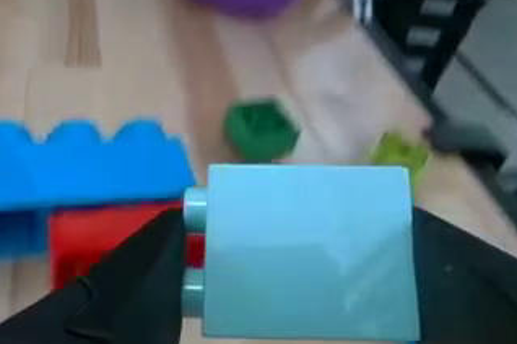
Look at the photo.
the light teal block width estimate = 3.8 centimeters
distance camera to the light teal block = 10.1 centimeters
